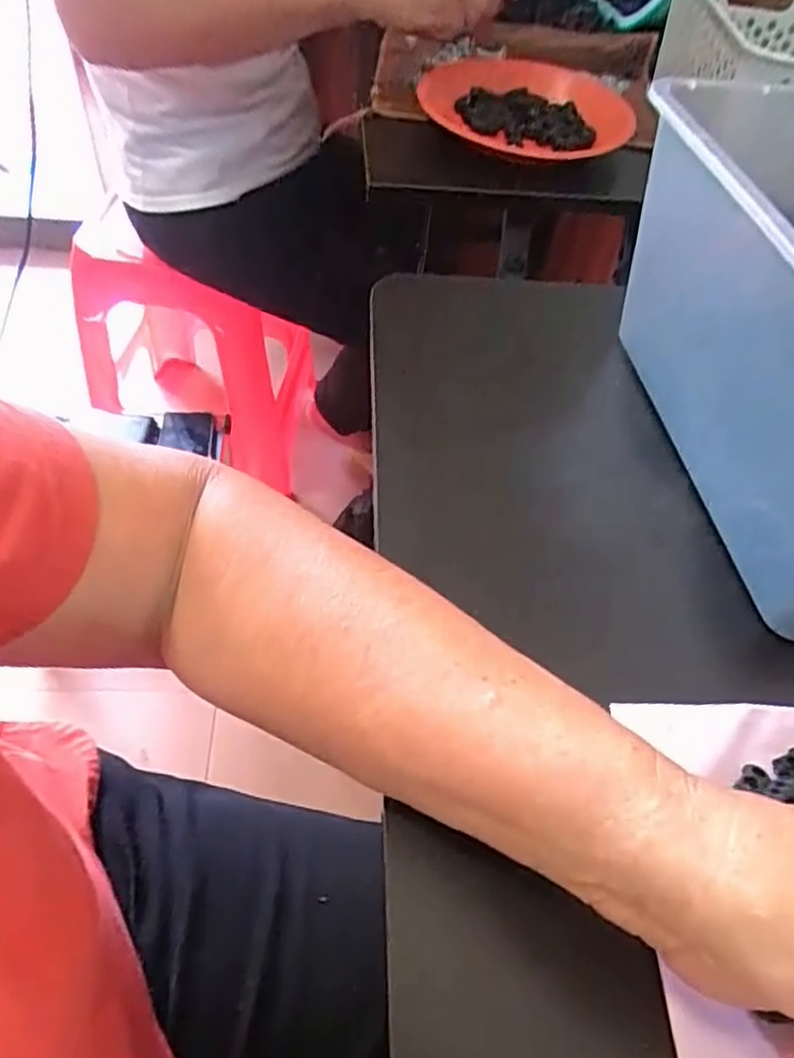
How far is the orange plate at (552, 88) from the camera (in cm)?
65.8
